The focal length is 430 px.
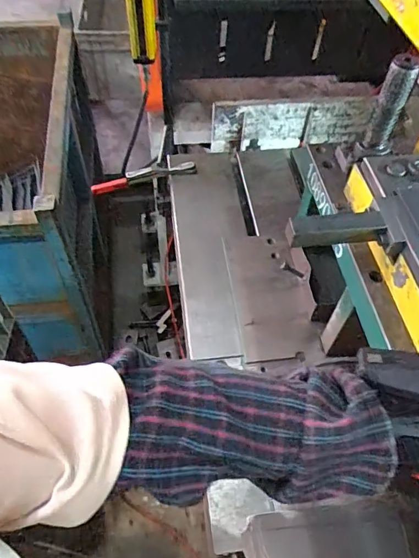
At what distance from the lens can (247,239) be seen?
931mm

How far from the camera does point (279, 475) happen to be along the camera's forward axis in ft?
1.04

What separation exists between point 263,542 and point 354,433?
1.188ft

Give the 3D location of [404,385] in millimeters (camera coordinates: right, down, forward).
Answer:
(148, 81, 329)

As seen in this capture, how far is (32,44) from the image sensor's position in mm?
1344

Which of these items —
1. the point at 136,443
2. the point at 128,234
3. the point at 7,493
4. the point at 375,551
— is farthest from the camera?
the point at 128,234

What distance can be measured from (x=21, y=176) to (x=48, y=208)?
992mm

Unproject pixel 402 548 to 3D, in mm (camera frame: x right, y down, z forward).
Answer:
(246, 343, 549)

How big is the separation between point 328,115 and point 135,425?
1066mm

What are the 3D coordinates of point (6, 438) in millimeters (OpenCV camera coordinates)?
(-108, 85, 229)

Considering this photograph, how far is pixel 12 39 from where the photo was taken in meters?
1.36

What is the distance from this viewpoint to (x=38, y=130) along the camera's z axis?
1.71 m

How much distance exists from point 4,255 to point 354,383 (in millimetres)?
993

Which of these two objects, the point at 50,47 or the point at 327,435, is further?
the point at 50,47

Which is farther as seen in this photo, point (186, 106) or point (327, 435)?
point (186, 106)

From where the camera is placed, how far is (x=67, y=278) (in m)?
1.22

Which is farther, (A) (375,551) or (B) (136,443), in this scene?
(A) (375,551)

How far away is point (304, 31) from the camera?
1.13 meters

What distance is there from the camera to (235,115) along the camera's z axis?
1.07 m

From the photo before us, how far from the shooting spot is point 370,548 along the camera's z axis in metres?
0.55

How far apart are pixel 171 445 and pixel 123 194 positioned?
2.15 m

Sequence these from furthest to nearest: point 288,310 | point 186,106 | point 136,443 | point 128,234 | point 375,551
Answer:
point 128,234 > point 186,106 > point 288,310 > point 375,551 > point 136,443

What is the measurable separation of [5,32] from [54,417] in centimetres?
147.7
